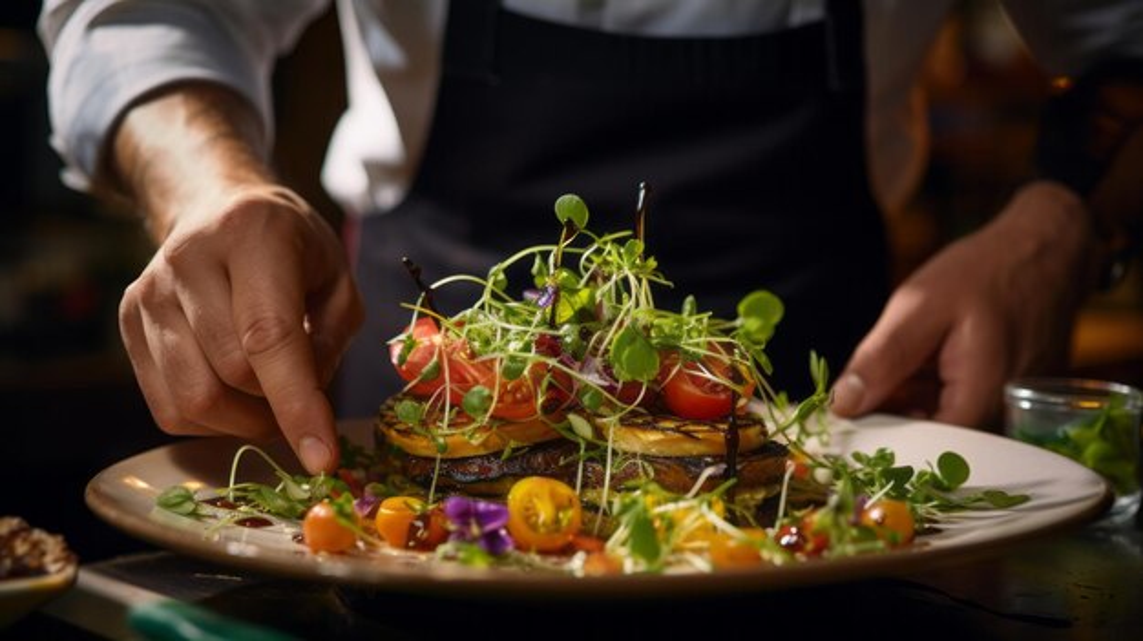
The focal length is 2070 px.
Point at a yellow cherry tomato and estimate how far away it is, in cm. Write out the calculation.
Pixel: (543, 514)
Endpoints: (513, 484), (570, 541)
Span in pixels = √((570 − 513)² + (541 − 484)²) = 81 px
True span ≈ 2.5 cm
Distance from the camera = focal length × true span ÷ span in pixels = 2070 × 2.5 ÷ 81 = 63.9 cm
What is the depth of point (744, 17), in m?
0.950
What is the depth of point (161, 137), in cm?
85.2
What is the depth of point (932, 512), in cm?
70.1
